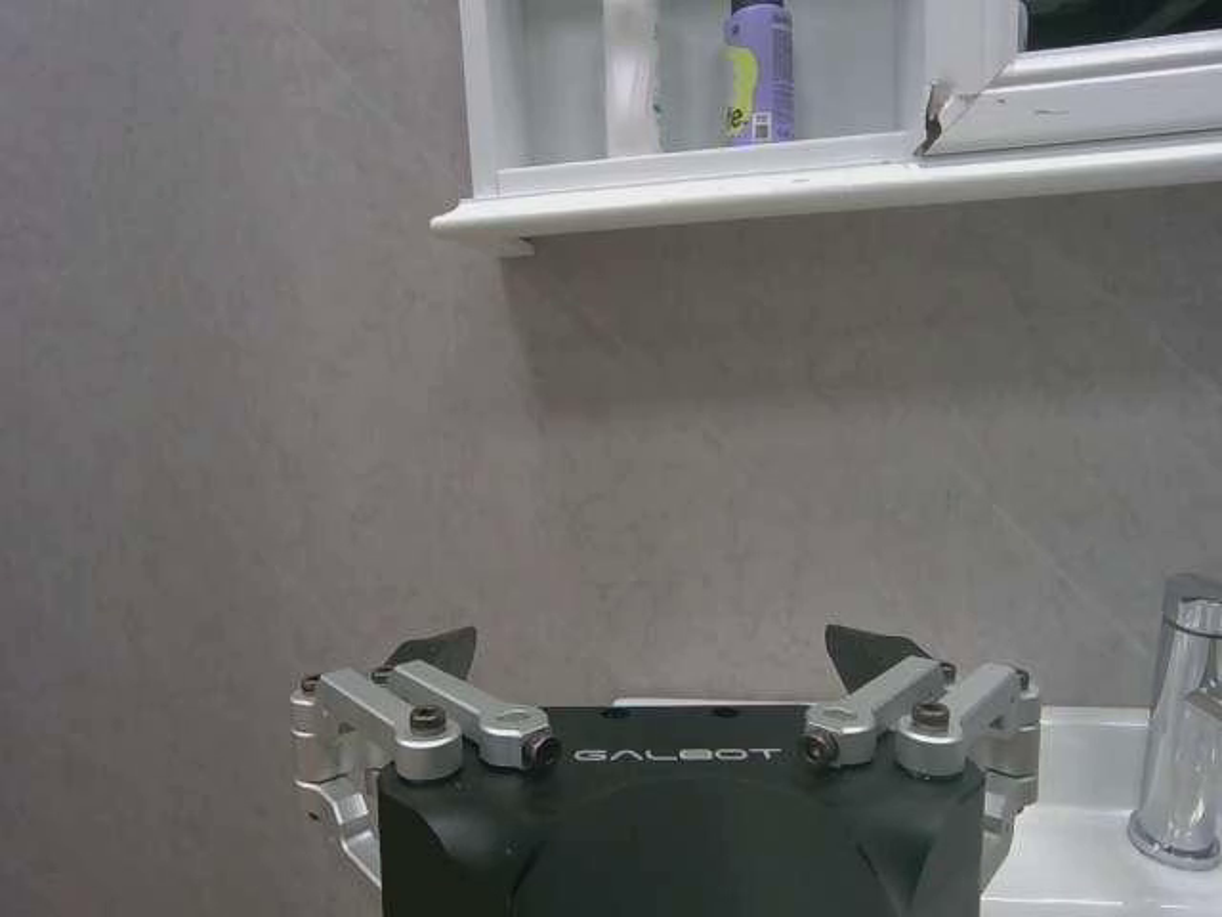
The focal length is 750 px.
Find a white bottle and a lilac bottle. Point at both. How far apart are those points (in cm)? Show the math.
White bottle: pixel (642, 138), depth ≈ 48.3 cm
Lilac bottle: pixel (774, 85), depth ≈ 47.0 cm
Gap in the image plane ≈ 8.8 cm
Depth gap = 48.3 - 47.0 = 1.3 cm
Straight-line distance = √(gap in the image plane² + depth gap²) = √(8.8² + 1.3²) = 8.9 cm
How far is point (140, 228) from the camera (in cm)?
62.8
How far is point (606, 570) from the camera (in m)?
0.60
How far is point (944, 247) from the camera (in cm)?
52.2
